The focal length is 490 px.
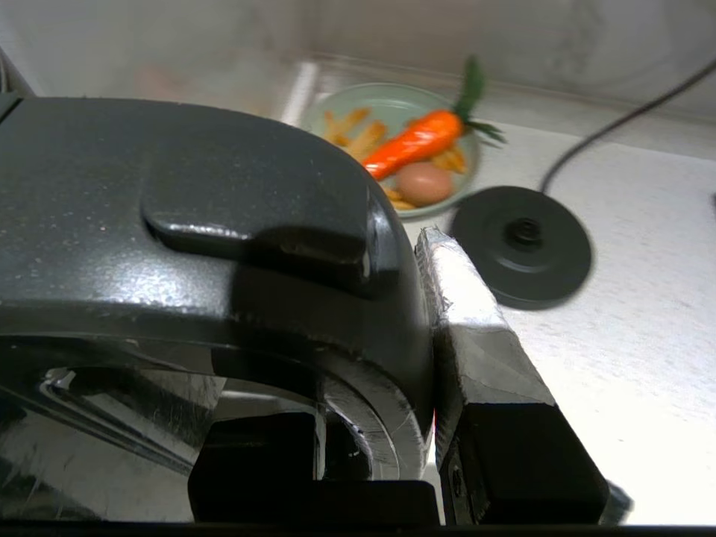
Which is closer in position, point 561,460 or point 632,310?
point 561,460

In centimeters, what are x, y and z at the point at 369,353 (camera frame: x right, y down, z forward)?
(0.2, 1.2, 7.2)

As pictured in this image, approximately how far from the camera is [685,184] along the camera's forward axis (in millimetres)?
575

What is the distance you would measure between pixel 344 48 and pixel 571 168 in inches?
11.52

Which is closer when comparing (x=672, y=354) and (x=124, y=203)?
(x=124, y=203)

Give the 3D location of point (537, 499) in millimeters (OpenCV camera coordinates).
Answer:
(24, 31, 67)

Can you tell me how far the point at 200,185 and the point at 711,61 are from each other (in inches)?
23.55

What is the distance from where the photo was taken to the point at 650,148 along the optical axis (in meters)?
0.580

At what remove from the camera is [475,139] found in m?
0.550

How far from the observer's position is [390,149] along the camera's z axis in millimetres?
524

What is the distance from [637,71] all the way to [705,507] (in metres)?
0.407

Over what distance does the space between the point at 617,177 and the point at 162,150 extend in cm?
60.7

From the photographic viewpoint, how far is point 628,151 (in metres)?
0.583

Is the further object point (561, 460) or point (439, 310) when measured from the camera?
point (439, 310)

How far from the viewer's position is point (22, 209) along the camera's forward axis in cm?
5.9

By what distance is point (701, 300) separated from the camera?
1.591 ft

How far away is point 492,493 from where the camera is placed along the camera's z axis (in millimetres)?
68

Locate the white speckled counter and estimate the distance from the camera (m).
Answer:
(638, 359), 0.444 m
